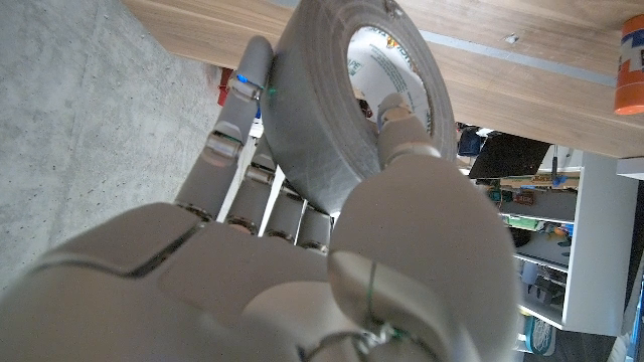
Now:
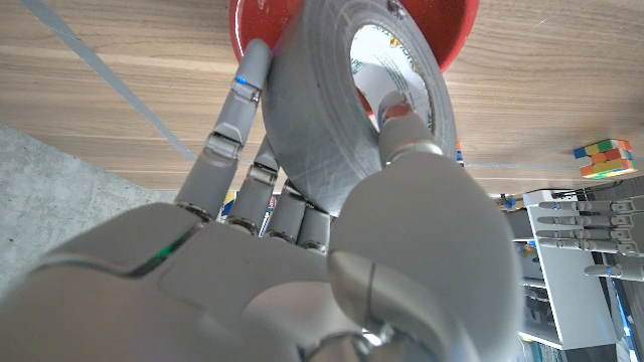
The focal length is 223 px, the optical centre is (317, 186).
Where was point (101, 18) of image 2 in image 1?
out of view
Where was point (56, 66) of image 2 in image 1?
out of view
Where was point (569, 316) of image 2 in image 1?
[580, 302]
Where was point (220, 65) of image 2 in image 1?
out of view
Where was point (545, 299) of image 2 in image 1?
[559, 282]
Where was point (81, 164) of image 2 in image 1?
out of view
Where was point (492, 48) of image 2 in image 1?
out of view
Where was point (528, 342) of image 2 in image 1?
[524, 315]
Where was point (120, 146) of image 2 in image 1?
out of view
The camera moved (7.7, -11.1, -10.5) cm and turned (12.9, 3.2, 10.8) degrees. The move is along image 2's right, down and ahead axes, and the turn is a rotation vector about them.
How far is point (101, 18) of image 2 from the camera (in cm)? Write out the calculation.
In image 1: out of view, so can't triangulate
Depth: about 19.2 cm
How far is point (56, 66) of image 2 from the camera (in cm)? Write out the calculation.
In image 1: out of view, so can't triangulate
Depth: about 23.8 cm
